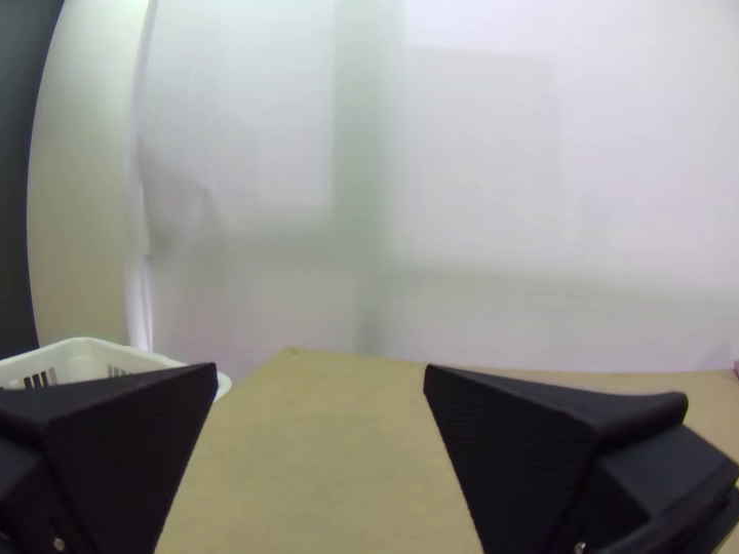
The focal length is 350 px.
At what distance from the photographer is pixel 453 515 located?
228mm

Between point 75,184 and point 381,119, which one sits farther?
point 75,184

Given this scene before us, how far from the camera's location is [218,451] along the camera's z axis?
0.285 meters

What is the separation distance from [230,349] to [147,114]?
56.5 cm

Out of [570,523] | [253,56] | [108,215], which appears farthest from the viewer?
[108,215]

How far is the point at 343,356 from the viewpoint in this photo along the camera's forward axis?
1.841ft

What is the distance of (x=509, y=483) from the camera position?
66mm

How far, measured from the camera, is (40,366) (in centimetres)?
41.6

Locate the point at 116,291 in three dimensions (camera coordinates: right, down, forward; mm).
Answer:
(-598, 34, 688)

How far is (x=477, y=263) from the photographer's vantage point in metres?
0.606

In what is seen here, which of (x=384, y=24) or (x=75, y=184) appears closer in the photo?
(x=384, y=24)

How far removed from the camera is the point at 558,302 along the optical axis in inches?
22.97

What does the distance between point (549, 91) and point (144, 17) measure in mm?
935

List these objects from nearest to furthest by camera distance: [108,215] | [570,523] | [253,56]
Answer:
[570,523] → [253,56] → [108,215]

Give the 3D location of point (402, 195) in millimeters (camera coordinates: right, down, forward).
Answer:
(60, -141, 605)

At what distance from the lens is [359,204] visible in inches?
24.24

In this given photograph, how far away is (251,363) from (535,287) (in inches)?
22.43

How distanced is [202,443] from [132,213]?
0.598 meters

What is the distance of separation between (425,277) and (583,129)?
42.1 centimetres

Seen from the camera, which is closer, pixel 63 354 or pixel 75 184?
pixel 63 354

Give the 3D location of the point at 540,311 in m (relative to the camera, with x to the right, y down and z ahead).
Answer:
(0.313, 0.060, 0.591)

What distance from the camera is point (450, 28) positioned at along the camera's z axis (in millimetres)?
531

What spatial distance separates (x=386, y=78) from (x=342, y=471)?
0.603 meters
